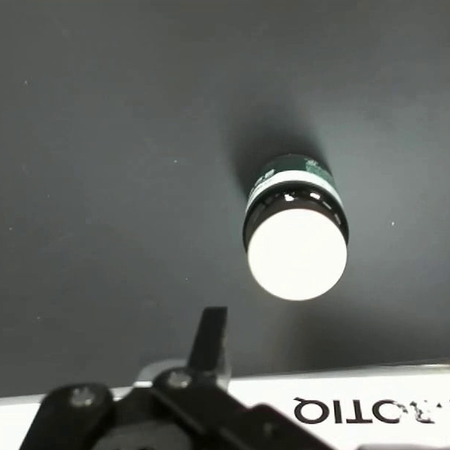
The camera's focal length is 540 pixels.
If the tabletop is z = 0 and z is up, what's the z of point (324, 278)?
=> 11.9 cm.
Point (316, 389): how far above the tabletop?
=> 2.0 cm.
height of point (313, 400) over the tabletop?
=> 3.3 cm.
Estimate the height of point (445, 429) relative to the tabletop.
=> 6.5 cm.
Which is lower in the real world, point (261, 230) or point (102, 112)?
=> Point (102, 112).
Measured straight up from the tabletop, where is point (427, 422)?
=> 5.8 cm.
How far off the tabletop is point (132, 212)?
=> 0.0 cm.
